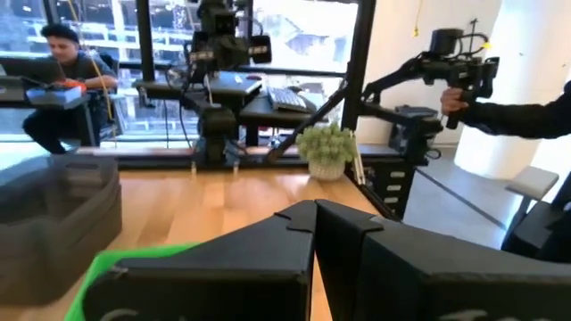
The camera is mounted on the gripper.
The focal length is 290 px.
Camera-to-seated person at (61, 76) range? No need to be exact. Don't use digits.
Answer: one hundred seventy-six centimetres
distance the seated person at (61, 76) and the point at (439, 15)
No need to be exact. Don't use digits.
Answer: three hundred fifteen centimetres
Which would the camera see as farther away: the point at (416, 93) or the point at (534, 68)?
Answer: the point at (416, 93)
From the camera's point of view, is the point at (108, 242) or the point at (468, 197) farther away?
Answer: the point at (468, 197)
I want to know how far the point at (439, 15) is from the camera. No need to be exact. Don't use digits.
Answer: two hundred seventy-five centimetres
